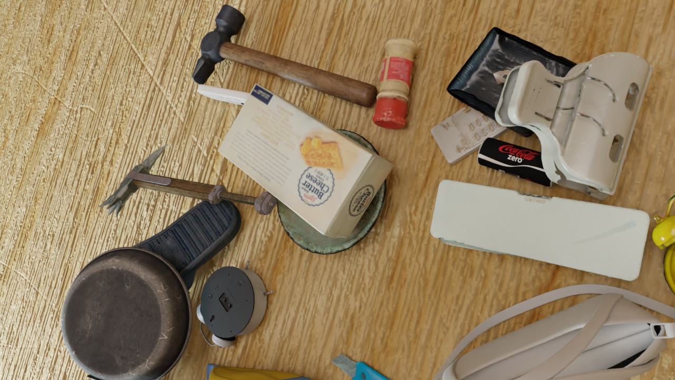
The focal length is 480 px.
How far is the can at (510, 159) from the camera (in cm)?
51.2
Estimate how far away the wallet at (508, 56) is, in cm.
52.2
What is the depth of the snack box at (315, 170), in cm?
59.2
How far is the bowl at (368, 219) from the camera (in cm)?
61.5
